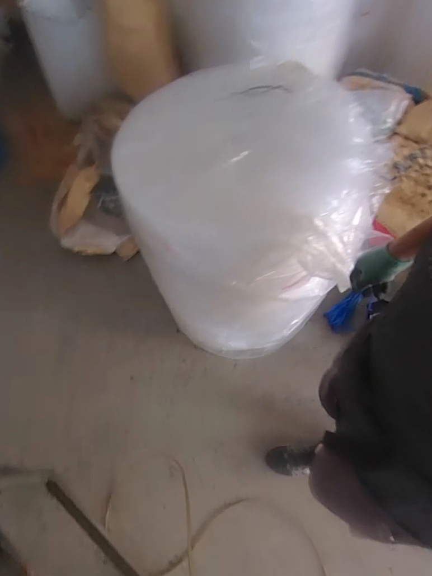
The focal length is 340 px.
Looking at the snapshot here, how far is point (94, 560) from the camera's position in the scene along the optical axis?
1.291 m

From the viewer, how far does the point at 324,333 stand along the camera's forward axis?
1525 millimetres

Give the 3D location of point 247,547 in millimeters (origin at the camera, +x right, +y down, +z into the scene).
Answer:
(113, 930, 1222)

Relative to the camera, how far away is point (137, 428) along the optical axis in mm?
1359

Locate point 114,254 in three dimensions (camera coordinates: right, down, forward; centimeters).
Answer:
(-53.9, -18.0, 181.1)

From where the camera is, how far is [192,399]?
1417mm

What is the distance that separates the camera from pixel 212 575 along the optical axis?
3.923 ft

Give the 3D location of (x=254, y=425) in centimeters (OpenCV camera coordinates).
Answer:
(15.0, 53.3, 132.0)

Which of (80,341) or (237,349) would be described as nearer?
(237,349)

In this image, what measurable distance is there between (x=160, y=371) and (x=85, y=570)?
0.760 m

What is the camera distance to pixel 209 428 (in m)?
1.313

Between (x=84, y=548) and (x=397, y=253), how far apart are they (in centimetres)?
151.5

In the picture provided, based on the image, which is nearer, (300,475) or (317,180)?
(317,180)

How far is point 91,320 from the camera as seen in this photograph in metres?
1.759

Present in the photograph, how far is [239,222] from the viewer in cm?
100.8

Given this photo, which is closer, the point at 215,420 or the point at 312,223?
the point at 312,223

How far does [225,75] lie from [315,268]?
676 millimetres

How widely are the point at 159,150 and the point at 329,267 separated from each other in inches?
25.30

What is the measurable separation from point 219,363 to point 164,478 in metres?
0.495

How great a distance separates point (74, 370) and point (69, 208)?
0.871 meters

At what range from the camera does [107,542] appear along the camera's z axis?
1.191 metres

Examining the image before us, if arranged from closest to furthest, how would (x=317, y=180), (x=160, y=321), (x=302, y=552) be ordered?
(x=317, y=180) < (x=302, y=552) < (x=160, y=321)

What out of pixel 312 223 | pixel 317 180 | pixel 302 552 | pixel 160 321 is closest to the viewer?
pixel 312 223
